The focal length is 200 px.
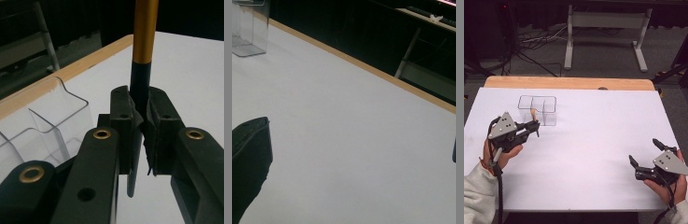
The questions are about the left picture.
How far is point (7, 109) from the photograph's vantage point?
8.55 inches

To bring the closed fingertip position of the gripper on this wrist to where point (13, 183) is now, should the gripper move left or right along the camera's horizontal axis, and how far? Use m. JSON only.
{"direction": "left", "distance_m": 0.037}

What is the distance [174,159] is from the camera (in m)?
0.08

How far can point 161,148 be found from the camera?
0.277 ft

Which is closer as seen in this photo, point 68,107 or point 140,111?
point 140,111

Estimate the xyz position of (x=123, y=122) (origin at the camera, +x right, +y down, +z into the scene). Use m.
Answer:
(0.005, 0.004, 0.082)

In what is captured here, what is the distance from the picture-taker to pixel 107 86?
0.41 metres

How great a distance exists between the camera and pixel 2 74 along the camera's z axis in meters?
2.02

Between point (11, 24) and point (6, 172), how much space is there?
5.533 ft

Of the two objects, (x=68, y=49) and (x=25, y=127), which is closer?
(x=25, y=127)

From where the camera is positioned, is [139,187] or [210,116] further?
[210,116]

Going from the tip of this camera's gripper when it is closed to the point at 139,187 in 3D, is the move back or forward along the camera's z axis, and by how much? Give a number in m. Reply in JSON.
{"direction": "forward", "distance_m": 0.120}

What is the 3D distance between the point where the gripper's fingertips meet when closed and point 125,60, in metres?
0.41

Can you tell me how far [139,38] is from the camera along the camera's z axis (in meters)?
0.09

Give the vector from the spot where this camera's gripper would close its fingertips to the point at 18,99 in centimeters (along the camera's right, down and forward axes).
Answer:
(-11.0, -0.9, 11.4)

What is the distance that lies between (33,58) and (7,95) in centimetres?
57.5

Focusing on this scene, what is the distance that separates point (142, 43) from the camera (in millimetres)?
87

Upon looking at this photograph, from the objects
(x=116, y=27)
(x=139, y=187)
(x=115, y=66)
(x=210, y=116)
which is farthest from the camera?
(x=116, y=27)

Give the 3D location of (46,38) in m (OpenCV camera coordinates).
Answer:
(-0.557, -0.623, 1.750)

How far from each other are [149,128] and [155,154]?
12 millimetres

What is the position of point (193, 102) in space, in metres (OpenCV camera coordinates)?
(0.139, -0.016, 0.336)

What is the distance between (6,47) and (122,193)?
168.9 centimetres

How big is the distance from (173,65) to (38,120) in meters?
0.33

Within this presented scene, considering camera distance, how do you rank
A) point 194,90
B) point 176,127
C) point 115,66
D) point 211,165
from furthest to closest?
point 115,66, point 194,90, point 176,127, point 211,165

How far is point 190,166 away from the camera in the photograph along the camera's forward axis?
0.07m

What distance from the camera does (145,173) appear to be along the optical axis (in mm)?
241

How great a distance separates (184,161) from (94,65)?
1.582 feet
